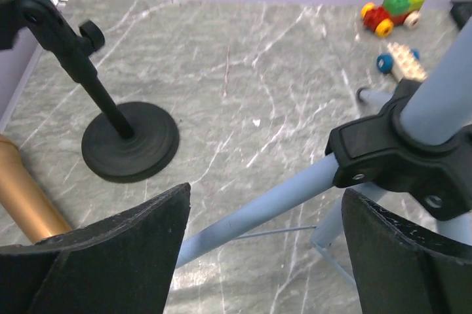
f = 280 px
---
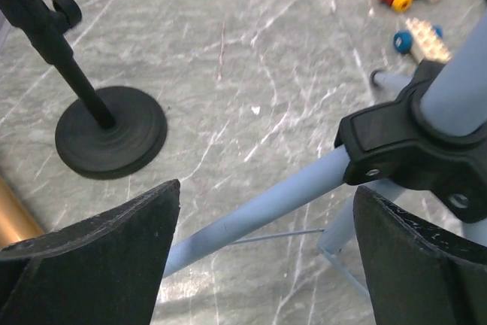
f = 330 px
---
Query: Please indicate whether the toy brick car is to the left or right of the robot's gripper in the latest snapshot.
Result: Right.
